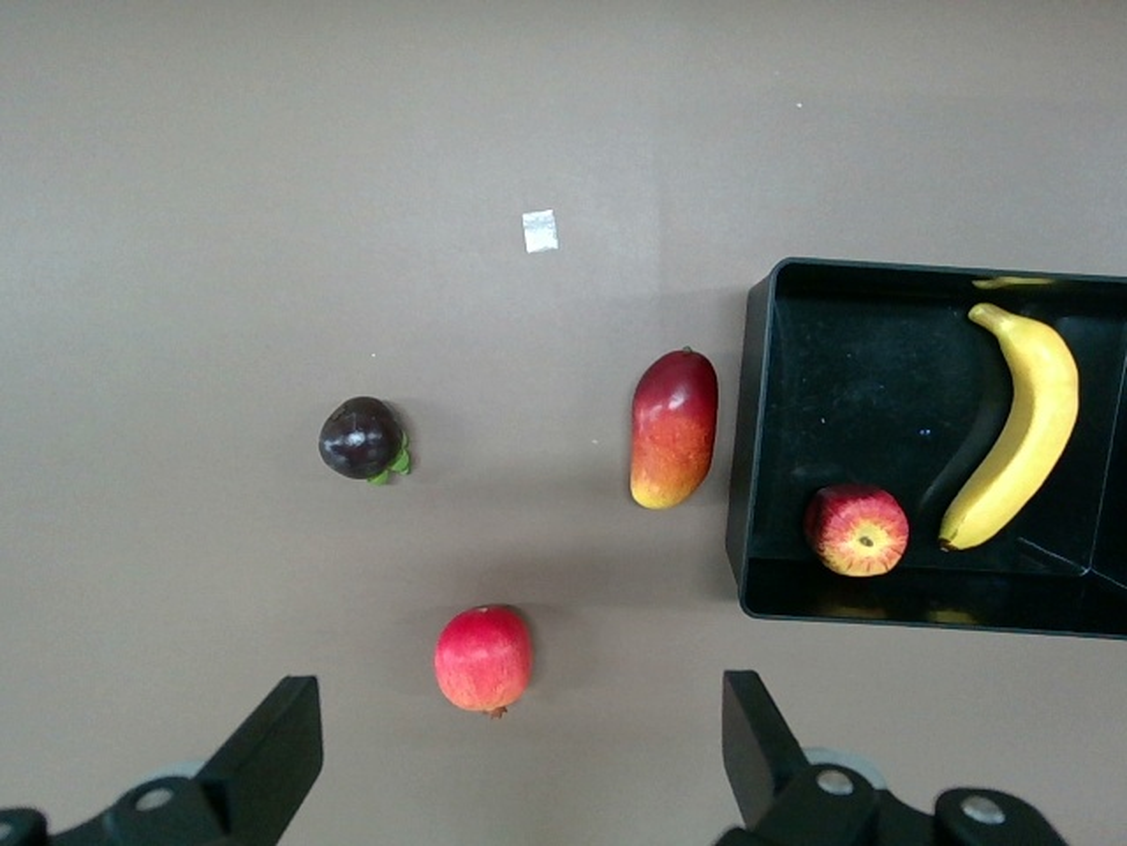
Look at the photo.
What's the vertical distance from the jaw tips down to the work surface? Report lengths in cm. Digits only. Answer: 39.0
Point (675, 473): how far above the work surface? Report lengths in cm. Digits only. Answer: 5.1
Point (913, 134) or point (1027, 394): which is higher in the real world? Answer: point (1027, 394)
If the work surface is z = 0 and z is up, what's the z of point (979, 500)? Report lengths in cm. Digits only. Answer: 3.1
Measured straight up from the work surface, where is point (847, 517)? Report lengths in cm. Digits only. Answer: 6.0
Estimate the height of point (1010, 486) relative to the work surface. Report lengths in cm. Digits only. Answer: 3.6
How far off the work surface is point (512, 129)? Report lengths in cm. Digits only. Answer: 0.0
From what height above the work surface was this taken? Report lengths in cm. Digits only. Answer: 54.2
